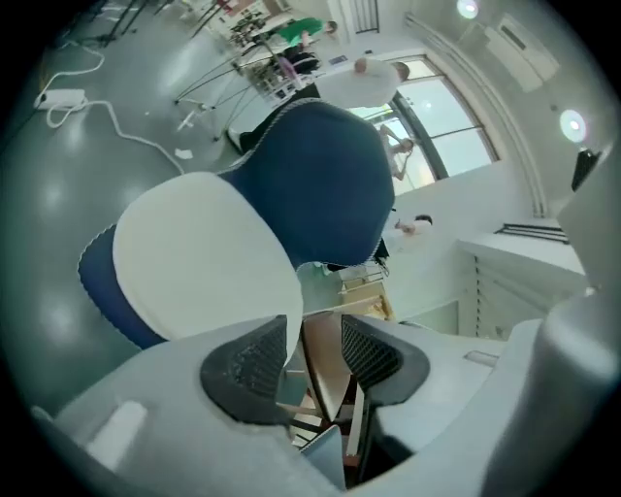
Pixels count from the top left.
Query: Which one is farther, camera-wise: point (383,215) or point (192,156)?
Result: Point (192,156).
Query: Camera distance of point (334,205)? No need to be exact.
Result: 37cm.
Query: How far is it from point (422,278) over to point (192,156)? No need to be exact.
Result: 348cm.
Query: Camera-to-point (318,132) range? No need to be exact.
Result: 26cm.
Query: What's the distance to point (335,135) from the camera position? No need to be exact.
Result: 27cm.
